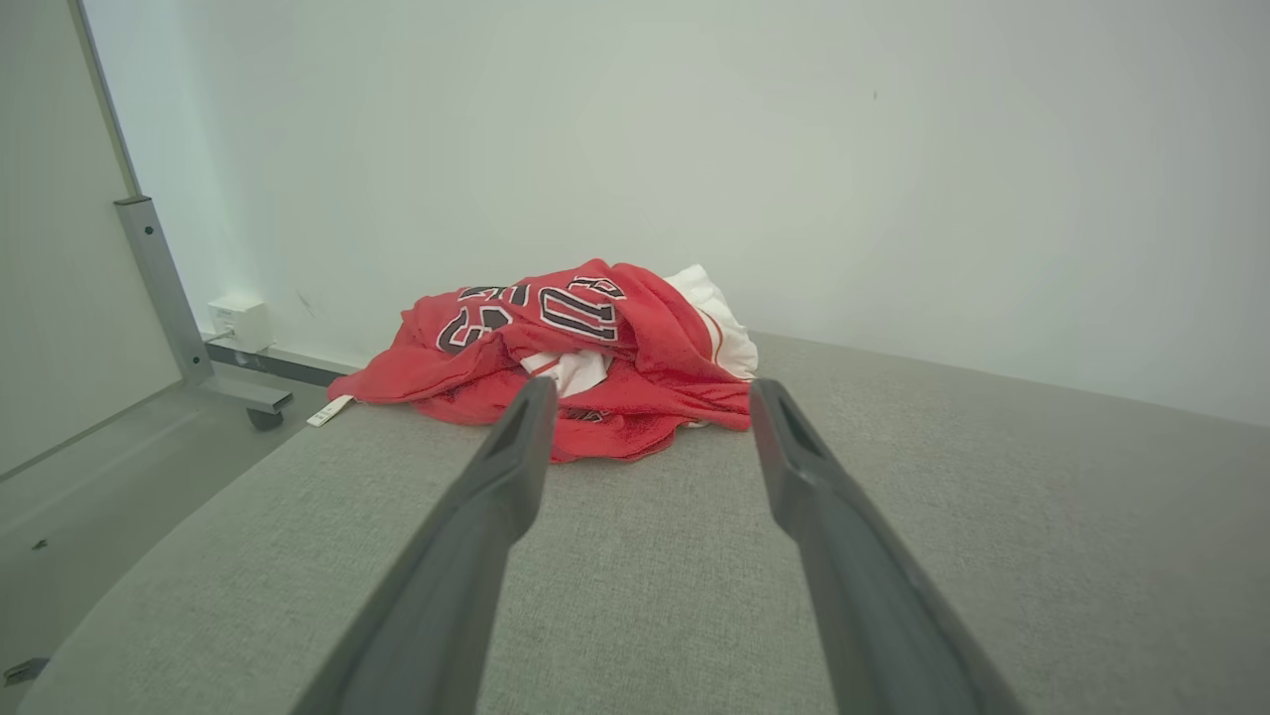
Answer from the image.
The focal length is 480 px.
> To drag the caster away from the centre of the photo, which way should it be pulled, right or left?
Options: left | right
left
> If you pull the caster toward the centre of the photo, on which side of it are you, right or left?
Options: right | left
right
